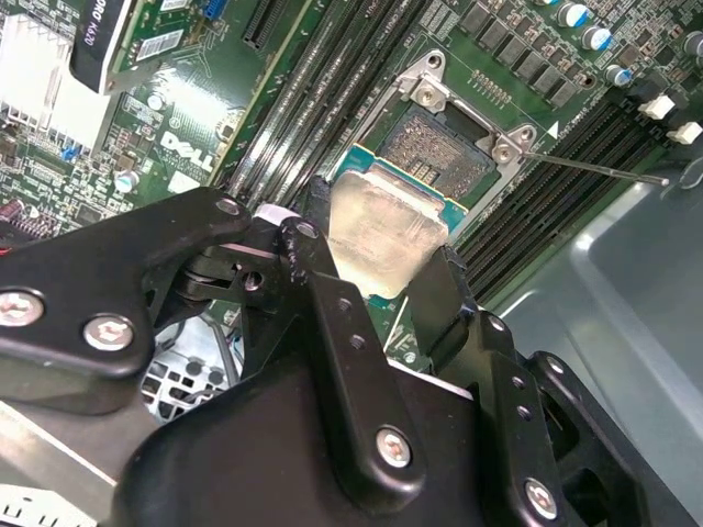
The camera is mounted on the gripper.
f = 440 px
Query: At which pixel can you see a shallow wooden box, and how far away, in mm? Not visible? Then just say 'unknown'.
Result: unknown
Query: Can you measure the surface at (x=47, y=343) to the surface at (x=188, y=122)? Use mm. Roughly is fine.
Result: 168 mm
Query: How far away does the surface at (x=365, y=230) sit from the point where this was shot? Use mm. Roughly is fine.
Result: 147 mm
Query: Any small square silver-grey cpu in view?
Result: Yep
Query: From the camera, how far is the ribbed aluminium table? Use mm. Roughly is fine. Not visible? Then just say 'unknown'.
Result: unknown
